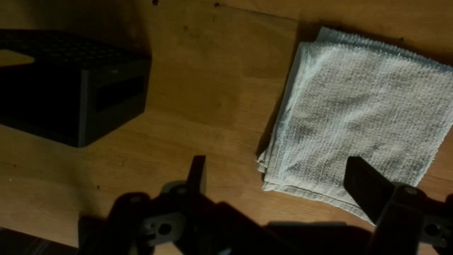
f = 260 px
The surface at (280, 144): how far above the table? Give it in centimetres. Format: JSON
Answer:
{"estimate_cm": 2}
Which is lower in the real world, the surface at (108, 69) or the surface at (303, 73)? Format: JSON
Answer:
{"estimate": "surface at (303, 73)"}
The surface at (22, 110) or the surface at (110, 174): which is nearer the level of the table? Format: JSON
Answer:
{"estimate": "surface at (110, 174)"}
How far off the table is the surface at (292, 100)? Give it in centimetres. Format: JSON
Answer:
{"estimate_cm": 2}
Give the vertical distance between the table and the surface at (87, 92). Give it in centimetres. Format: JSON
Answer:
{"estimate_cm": 14}
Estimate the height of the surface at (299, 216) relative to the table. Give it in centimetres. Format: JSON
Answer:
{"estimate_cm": 0}
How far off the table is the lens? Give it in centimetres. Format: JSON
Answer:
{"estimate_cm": 33}
